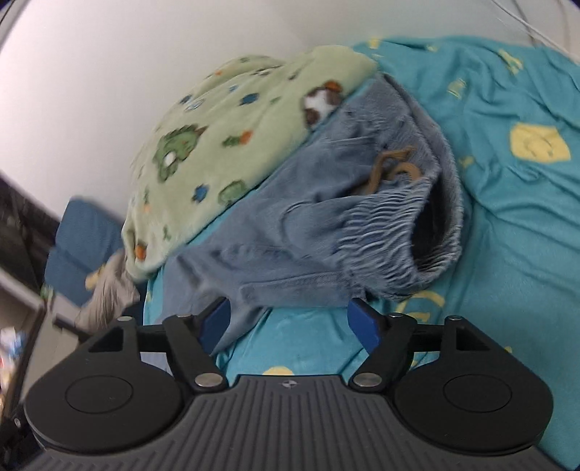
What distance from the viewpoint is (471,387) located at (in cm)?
4.5

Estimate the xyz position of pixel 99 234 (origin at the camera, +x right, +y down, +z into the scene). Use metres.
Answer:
(-0.910, -0.005, 1.061)

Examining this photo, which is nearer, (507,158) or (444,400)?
(444,400)

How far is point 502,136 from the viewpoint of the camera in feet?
0.640

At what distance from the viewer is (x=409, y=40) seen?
0.380 meters

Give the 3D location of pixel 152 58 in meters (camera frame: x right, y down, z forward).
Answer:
(-0.595, -0.760, 0.867)

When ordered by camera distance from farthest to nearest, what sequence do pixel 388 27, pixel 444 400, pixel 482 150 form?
pixel 388 27
pixel 482 150
pixel 444 400

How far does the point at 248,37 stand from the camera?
83.0 centimetres

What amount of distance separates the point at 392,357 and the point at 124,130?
1254 millimetres

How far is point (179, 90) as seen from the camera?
97.8 centimetres

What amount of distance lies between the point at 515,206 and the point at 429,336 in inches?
6.28

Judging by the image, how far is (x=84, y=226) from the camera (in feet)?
3.361

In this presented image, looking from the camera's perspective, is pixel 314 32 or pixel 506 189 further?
pixel 314 32

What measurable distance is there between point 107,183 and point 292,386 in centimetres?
128.8

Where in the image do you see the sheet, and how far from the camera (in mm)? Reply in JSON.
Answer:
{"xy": [507, 224], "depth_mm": 159}

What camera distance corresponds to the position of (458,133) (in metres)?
0.244

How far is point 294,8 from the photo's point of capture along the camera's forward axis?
1.697ft

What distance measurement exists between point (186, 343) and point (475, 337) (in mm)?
91

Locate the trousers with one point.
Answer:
(308, 210)

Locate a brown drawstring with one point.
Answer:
(378, 170)
